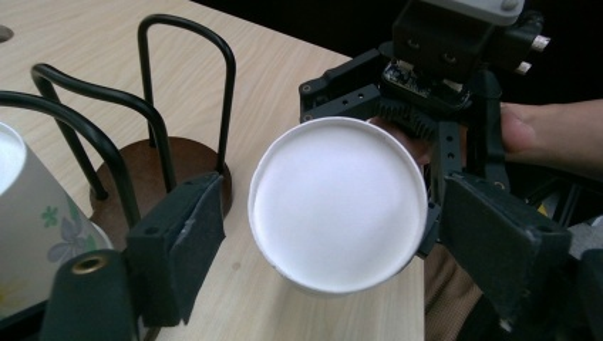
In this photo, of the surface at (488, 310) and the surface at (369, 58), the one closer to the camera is the surface at (369, 58).
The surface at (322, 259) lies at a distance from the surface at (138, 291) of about 4.7 centimeters.
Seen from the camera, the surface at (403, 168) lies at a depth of 9.3 centimeters.
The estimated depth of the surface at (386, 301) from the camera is 24.0 centimeters.
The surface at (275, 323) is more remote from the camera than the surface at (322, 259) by 12.2 centimeters.
